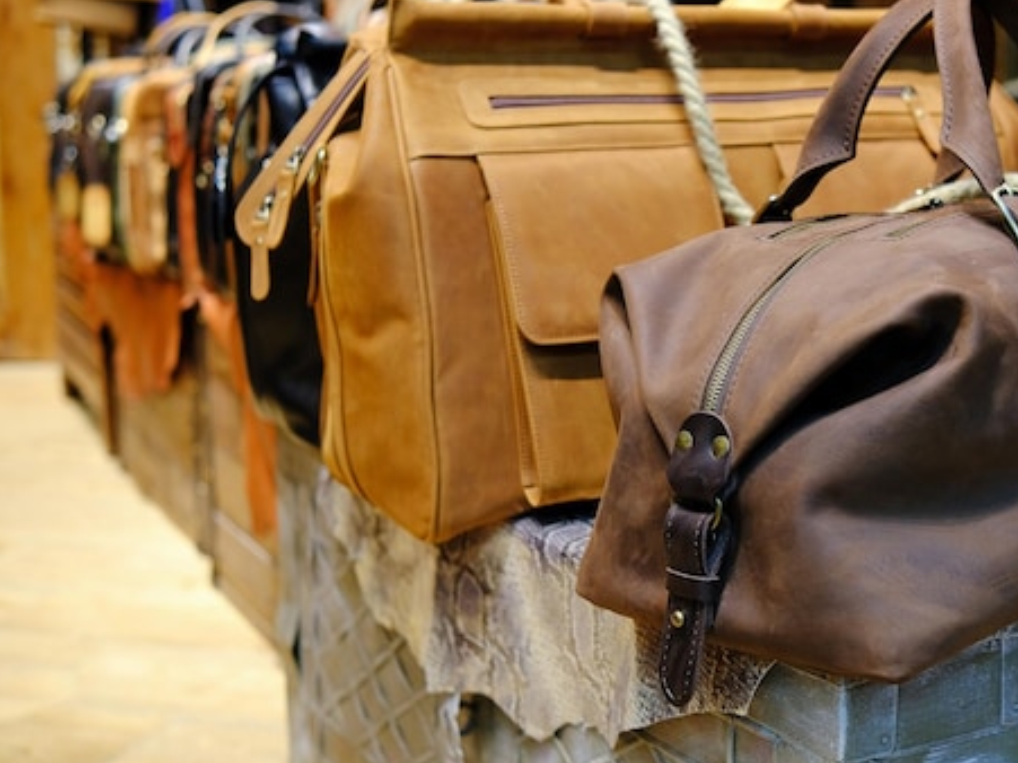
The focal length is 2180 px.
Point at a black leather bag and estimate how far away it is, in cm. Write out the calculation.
Position in the image: (292, 272)
Edges: (283, 425), (296, 28)
Span in pixels = √((296 - 283)² + (425 - 28)²) = 397 px
Physical span ≈ 31.4 cm
Depth = focal length · physical span / span in pixels = 2180 · 31.4 / 397 = 172.4 cm
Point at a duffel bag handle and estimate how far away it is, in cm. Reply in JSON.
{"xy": [955, 84], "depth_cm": 131.7}
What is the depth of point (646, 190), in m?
1.552
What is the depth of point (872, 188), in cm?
168.1
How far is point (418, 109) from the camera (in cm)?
149.3
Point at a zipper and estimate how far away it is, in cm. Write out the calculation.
Position in the image: (669, 100)
Edges: (488, 104), (908, 91)
Span in pixels = √((908 - 488)² + (104 - 91)²) = 420 px
Physical span ≈ 30.3 cm
Depth = focal length · physical span / span in pixels = 2180 · 30.3 / 420 = 157.3 cm
